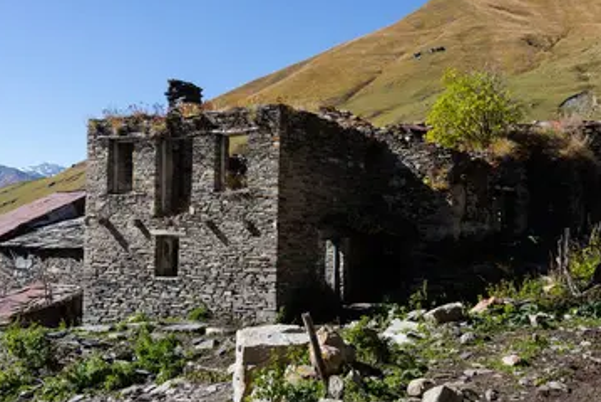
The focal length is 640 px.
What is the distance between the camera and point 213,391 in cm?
1180

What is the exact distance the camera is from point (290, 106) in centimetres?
1741

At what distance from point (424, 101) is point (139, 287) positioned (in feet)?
192

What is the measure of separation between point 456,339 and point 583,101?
51.4 m

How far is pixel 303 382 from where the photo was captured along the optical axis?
917cm

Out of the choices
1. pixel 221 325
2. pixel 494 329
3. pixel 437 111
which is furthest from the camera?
pixel 437 111

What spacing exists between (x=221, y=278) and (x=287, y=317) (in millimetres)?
2181

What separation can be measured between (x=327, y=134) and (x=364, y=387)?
418 inches

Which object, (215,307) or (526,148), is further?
(526,148)

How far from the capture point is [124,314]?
19.4 m

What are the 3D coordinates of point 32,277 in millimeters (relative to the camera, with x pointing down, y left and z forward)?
(3087, 10838, 26078)

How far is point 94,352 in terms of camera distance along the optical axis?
15.2m

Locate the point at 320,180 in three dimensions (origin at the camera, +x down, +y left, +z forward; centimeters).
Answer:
(-60, -59, 1835)

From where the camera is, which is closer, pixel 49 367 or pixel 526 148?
pixel 49 367

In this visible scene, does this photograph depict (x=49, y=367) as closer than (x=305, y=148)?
Yes

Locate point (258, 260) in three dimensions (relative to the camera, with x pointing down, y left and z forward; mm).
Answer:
(1593, 1115, 17058)

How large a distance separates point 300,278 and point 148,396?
630 centimetres

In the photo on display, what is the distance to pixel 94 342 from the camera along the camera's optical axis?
627 inches

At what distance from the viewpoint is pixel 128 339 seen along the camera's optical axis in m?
16.3

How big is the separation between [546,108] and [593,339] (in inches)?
1890

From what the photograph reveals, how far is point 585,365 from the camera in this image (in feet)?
32.3

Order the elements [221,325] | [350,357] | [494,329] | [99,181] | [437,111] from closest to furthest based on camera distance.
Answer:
[350,357] < [494,329] < [221,325] < [99,181] < [437,111]

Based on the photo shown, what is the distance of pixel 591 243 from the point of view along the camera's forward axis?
52.9 ft
